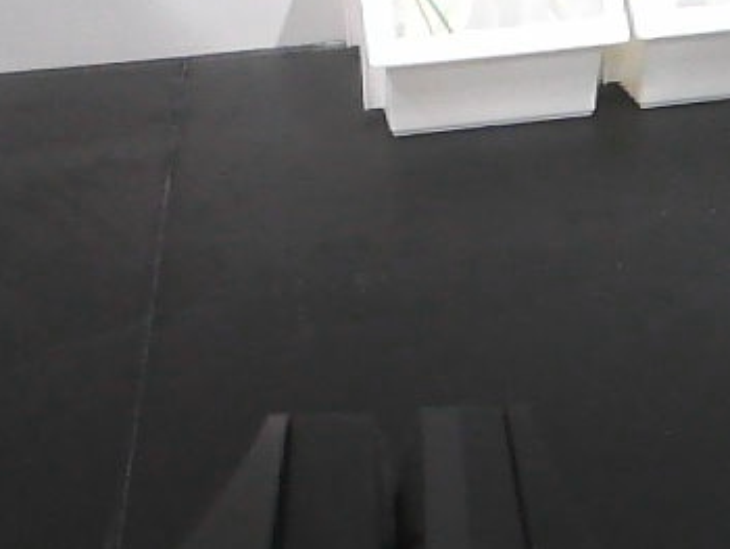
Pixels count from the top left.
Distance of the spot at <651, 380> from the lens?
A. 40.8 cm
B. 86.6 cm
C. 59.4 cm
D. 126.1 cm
A. 40.8 cm
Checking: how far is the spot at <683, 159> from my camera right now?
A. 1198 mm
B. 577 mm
B. 577 mm
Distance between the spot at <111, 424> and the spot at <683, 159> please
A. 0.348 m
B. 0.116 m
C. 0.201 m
A. 0.348 m
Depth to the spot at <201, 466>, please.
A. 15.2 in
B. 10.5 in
A. 15.2 in
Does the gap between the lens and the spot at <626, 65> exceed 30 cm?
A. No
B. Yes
B. Yes
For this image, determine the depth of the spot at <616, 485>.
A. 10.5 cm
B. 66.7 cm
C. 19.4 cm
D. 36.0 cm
D. 36.0 cm
